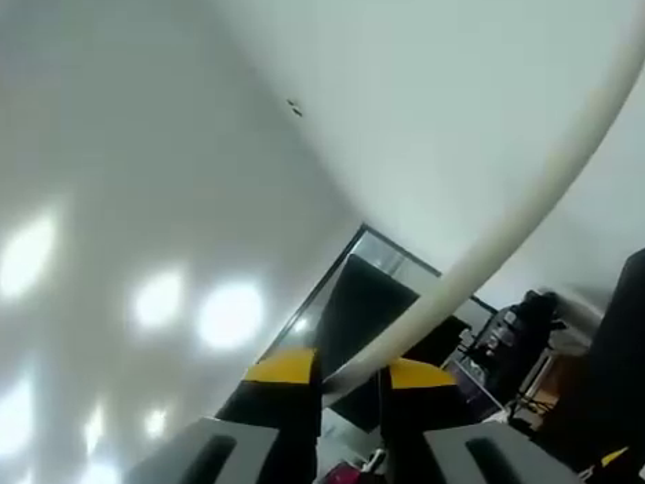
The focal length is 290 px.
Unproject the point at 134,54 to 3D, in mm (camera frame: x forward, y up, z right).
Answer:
(950, 852, -923)

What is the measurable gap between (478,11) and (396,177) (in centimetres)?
106.9

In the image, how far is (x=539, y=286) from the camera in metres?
1.22

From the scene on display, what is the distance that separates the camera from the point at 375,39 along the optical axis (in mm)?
666

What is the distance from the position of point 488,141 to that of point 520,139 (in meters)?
0.12

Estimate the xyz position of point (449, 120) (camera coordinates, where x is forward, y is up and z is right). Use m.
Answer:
(0.769, 0.367, 0.383)

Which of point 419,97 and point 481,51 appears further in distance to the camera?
point 419,97

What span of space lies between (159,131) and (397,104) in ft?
3.91

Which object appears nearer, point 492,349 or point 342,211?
point 492,349

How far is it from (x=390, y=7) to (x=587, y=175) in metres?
0.65

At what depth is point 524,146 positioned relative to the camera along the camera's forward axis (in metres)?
0.61

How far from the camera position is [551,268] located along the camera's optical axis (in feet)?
3.21

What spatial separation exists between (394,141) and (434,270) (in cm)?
175.0

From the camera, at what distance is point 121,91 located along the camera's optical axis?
3.364ft

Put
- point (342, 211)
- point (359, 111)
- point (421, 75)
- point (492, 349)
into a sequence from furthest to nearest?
point (342, 211)
point (492, 349)
point (359, 111)
point (421, 75)

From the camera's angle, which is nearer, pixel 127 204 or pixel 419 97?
pixel 419 97

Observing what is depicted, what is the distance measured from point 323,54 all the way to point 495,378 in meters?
1.67

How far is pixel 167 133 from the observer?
1317mm

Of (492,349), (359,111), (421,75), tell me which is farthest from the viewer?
(492,349)

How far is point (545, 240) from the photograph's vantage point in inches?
34.43

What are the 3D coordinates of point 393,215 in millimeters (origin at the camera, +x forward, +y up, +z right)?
(2060, 188, 512)

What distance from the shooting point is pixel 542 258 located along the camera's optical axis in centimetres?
98.9

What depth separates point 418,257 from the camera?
103.67 inches
